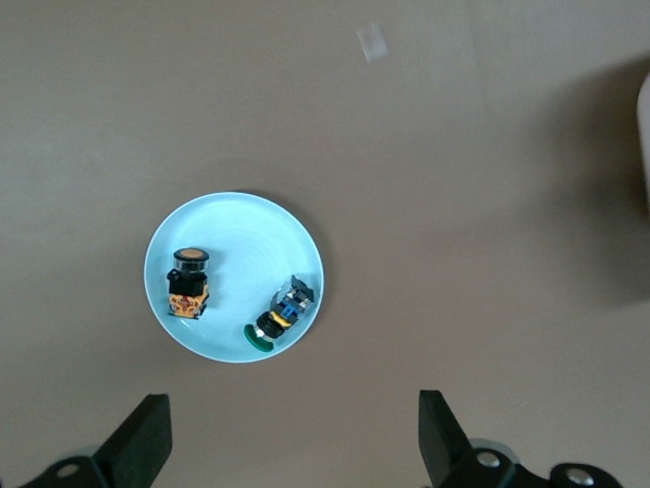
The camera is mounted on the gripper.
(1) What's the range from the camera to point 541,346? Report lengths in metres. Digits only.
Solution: 0.476
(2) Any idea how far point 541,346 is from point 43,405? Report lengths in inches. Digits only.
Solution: 22.7
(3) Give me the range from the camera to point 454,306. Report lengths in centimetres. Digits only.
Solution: 46.3
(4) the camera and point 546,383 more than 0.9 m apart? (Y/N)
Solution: N
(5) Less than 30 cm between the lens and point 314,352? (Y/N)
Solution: N
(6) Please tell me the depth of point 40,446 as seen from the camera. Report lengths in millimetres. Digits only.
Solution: 498
